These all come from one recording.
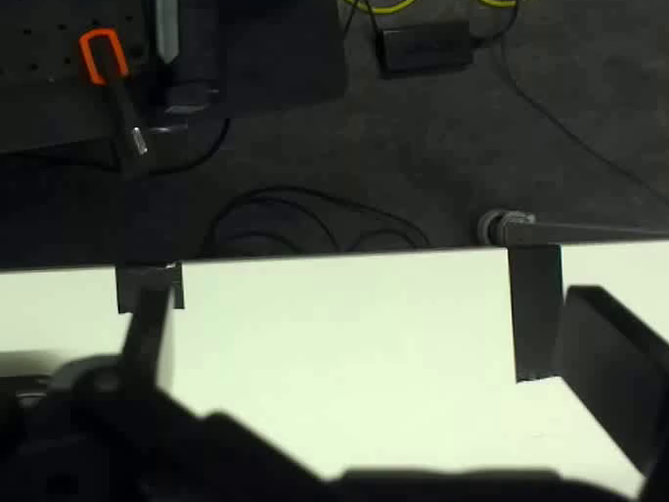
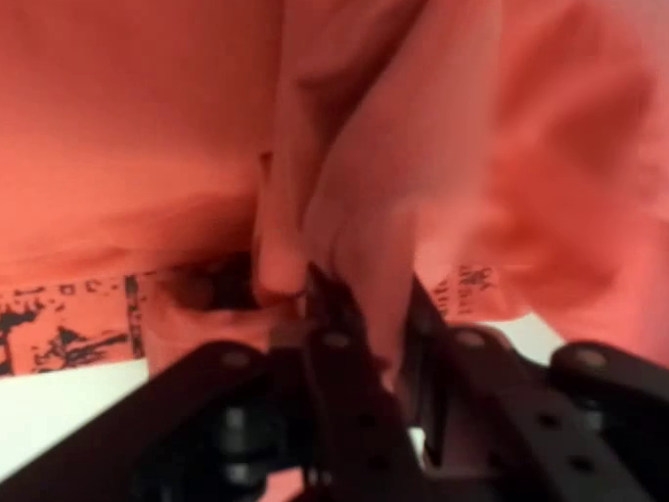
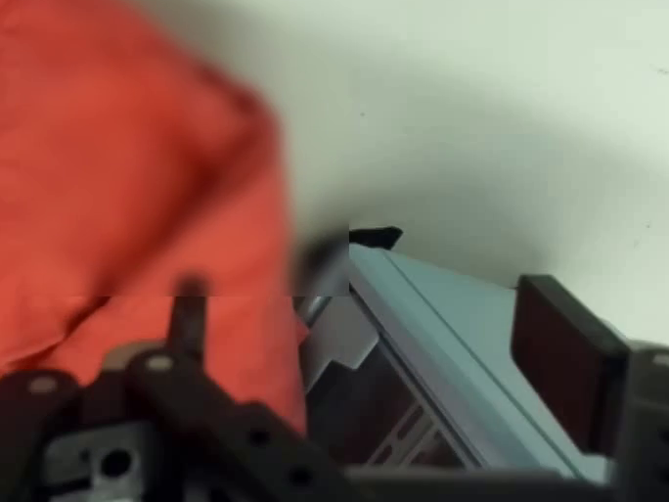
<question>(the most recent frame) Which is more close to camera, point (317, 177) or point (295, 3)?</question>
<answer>Point (295, 3).</answer>
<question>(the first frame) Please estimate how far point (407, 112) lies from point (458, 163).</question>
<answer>~14.9 cm.</answer>
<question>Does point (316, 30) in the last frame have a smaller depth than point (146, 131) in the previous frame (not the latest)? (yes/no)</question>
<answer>No.</answer>
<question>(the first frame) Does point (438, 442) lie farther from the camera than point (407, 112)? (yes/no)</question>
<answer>No.</answer>
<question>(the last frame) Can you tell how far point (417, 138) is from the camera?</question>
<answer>~30.3 cm.</answer>
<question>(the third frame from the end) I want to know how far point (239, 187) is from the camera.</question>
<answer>~133.4 cm.</answer>
